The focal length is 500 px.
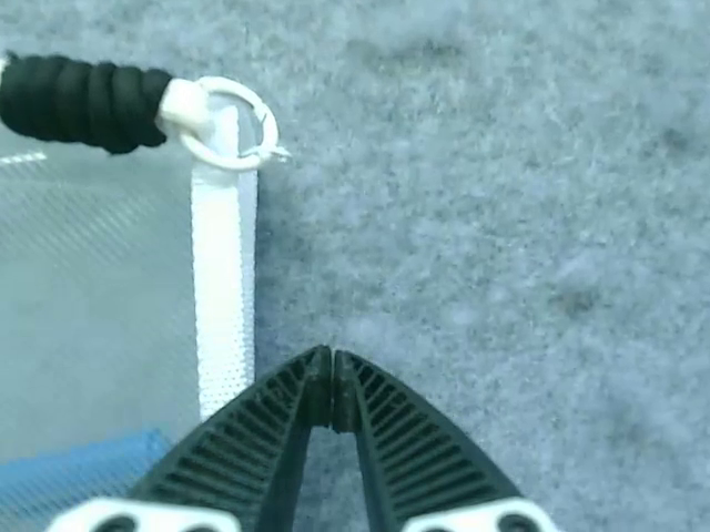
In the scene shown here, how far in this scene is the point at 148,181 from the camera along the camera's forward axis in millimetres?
137

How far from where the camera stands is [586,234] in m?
0.14

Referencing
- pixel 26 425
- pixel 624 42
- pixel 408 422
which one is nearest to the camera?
pixel 408 422

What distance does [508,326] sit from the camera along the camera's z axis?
0.450 ft

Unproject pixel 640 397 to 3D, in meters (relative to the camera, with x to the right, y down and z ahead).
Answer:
(0.074, 0.035, 0.136)

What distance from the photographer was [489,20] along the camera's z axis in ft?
0.50

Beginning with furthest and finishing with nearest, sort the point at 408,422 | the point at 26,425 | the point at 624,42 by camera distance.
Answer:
the point at 624,42 > the point at 26,425 > the point at 408,422

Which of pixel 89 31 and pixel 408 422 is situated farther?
pixel 89 31

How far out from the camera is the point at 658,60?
0.15 m

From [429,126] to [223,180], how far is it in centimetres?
6.3

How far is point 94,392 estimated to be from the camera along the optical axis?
0.13 m

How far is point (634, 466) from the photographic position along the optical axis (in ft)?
0.44

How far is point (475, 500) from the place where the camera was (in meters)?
0.08

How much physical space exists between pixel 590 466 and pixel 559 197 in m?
0.07

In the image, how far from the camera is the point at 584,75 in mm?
149

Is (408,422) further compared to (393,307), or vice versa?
(393,307)

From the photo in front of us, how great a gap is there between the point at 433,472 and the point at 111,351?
0.09 m

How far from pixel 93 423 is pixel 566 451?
0.407 feet

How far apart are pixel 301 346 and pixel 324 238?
30 millimetres

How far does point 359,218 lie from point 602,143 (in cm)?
7.4

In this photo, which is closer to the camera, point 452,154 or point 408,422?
point 408,422

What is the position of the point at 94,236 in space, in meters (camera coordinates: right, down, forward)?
(-0.072, -0.008, 0.132)

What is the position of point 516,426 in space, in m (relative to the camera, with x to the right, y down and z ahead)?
(0.039, 0.042, 0.133)
